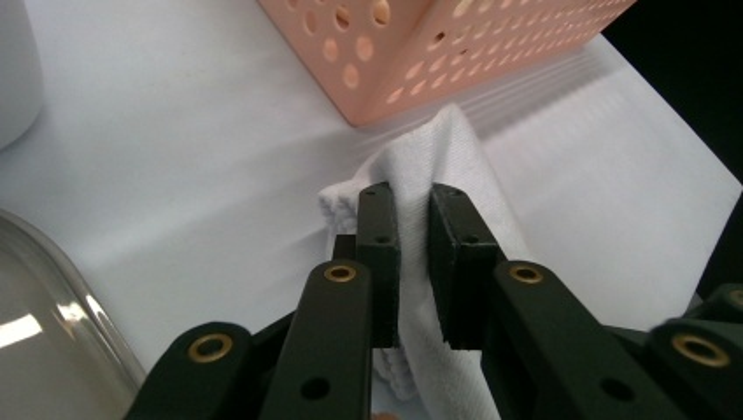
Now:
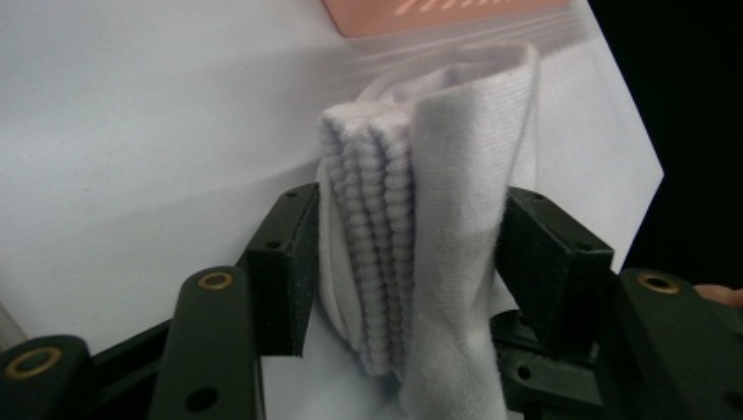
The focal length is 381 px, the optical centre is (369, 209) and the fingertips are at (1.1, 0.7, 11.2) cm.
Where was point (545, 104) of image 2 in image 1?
[567, 143]
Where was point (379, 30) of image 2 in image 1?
[381, 116]
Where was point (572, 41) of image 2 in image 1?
[591, 78]
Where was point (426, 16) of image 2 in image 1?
[420, 96]
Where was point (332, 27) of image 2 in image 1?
[343, 121]
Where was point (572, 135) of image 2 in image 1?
[603, 165]
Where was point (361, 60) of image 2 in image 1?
[370, 141]
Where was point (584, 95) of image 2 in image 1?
[614, 125]
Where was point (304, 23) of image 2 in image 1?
[321, 122]
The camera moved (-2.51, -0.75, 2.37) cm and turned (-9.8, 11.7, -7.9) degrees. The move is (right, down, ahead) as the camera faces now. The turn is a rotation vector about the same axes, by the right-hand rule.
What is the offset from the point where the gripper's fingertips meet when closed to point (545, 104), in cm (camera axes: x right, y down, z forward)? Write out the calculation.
In image 1: (567, 143)
Lens distortion: small
Without the rotation = (567, 143) rotated by (9.8, -11.7, 7.9) degrees = (493, 104)
Parallax in x = 493 − 545 = -52 px
Pixels from centre = 493 − 369 = 124 px
Depth = (focal length × move right − pixels from centre × move ahead) / parallax = (381 × (-2.51) − 124 × 2.37) / (-52) = (-956.31 − 293.88) / (-52) = -1250.19 / (-52) = 24.0 cm
Right of the camera = (x − centre x) × depth / focal length = (545 − 369) × 24.0 / 381 = 11.1 cm
Down from the camera = (y − centre y) × depth / focal length = (104 − 209) × 24.0 / 381 = -6.6 cm
From the fingertips = (right, down, depth) − fingertips = (11.1, -6.6, 24.0) − (1.1, 0.7, 11.2) = (10.0, -7.3, 12.8) cm
Would closing now pinch that exact spot? no
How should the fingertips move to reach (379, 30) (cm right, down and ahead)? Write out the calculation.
In image 1: (381, 116)
Lens distortion: small
Without the rotation = (381, 116) rotated by (9.8, -11.7, 7.9) degrees = (319, 39)
Parallax in x = 319 − 379 = -60 px
Pixels from centre = 319 − 369 = -50 px
Depth = (focal length × move right − pixels from centre × move ahead) / parallax = (381 × (-2.51) − (-50) × 2.37) / (-60) = (-956.31 − (-118.5)) / (-60) = -837.81 / (-60) = 14.0 cm
Right of the camera = (x − centre x) × depth / focal length = (379 − 369) × 14.0 / 381 = 0.4 cm
Down from the camera = (y − centre y) × depth / focal length = (30 − 209) × 14.0 / 381 = -6.6 cm
From the fingertips = (right, down, depth) − fingertips = (0.4, -6.6, 14.0) − (1.1, 0.7, 11.2) = (-0.7, -7.3, 2.8) cm
Would closing now pinch that exact spot? no
